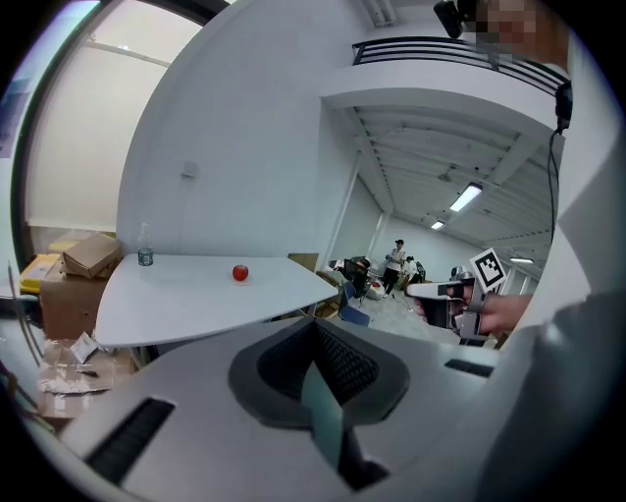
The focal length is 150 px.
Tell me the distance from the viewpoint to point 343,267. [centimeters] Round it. around 258 centimeters
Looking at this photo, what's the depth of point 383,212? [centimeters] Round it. around 487 centimeters
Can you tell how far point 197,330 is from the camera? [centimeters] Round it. around 35 centimeters
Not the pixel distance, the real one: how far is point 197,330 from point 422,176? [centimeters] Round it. around 333 centimeters
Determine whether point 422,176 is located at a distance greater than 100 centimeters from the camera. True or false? true
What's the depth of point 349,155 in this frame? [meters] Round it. around 1.80 meters
